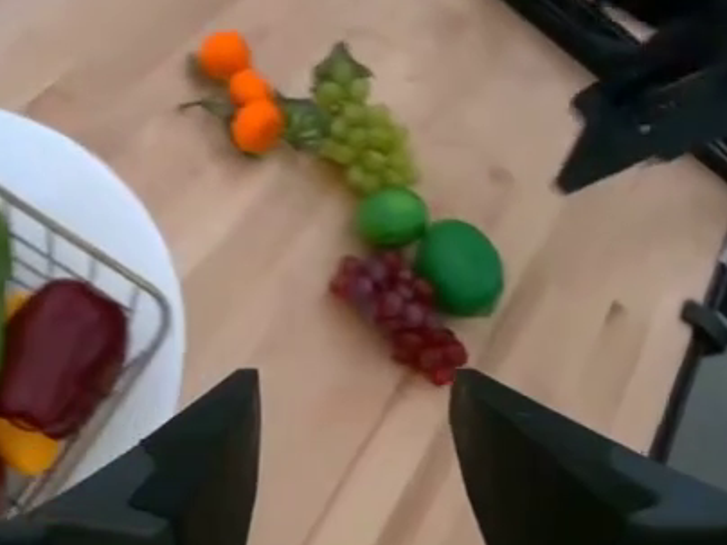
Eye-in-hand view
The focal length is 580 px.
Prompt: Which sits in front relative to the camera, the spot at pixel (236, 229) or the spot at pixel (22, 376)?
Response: The spot at pixel (22, 376).

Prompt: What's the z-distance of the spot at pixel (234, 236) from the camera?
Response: Approx. 469 millimetres.

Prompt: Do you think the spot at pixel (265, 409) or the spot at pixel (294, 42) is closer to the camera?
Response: The spot at pixel (265, 409).

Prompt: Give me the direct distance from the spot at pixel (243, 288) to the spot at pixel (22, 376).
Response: Approx. 202 millimetres.

